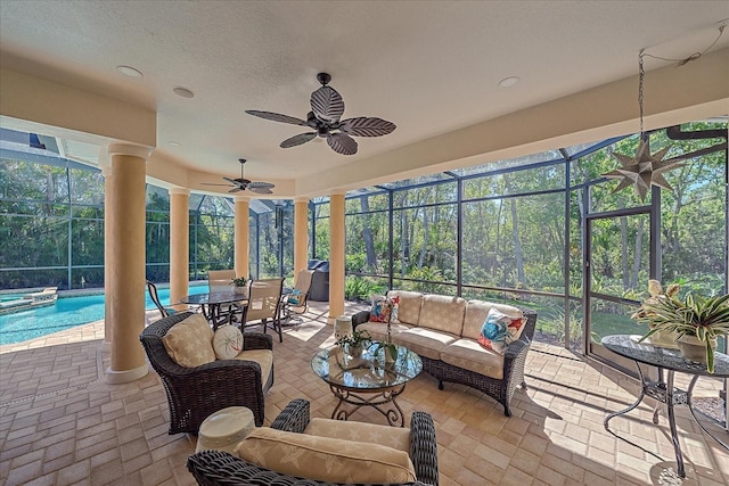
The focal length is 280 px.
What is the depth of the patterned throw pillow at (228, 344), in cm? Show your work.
Endpoints: (228, 324), (228, 359)
Actual size ~ 34.2 cm
Size in the image = 359 - 324 = 35 px
Distance = focal length * actual size / size in the image = 280 * 34.2 / 35 = 273.6 cm
